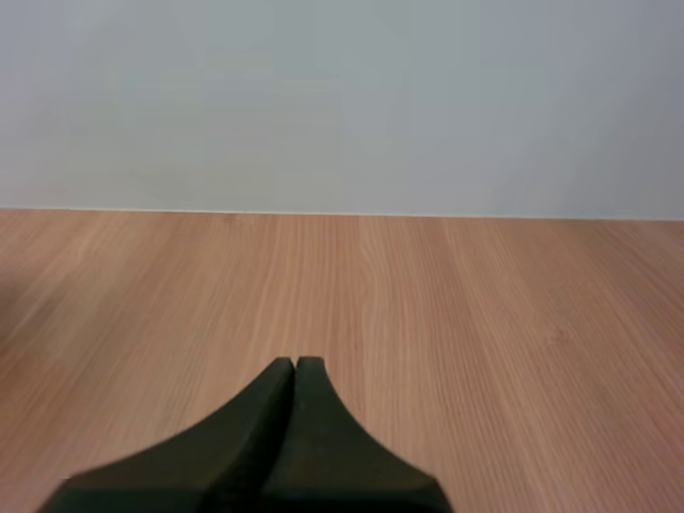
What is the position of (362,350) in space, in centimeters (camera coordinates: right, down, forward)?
(1.3, 6.1, 28.5)

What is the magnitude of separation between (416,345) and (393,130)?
195mm

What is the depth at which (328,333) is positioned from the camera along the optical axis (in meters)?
0.297

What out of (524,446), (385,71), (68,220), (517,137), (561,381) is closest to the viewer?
(524,446)

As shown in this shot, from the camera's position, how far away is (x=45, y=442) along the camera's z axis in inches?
8.84

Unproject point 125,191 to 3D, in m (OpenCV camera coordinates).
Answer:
(-0.220, -0.069, 0.413)

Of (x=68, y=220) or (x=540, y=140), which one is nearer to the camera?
(x=540, y=140)

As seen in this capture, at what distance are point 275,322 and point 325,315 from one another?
0.037 m

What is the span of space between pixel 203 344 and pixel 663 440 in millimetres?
287

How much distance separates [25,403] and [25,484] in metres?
0.055

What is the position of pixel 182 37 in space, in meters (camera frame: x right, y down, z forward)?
(-0.129, -0.177, 0.326)

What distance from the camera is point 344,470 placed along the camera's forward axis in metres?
0.056

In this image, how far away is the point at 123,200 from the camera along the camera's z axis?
0.418m

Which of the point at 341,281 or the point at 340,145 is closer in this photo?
the point at 341,281

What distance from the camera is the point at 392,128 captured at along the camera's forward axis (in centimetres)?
37.1

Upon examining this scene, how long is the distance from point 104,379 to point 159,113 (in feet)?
0.756

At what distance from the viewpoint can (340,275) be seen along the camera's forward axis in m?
0.351

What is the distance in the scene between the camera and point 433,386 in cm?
26.2

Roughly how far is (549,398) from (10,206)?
1.712ft

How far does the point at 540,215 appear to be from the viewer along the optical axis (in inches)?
16.78

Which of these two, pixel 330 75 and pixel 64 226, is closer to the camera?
pixel 330 75

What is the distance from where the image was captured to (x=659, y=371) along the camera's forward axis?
0.274 meters

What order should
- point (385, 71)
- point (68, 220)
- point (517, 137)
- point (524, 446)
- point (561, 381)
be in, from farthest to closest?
1. point (68, 220)
2. point (517, 137)
3. point (385, 71)
4. point (561, 381)
5. point (524, 446)
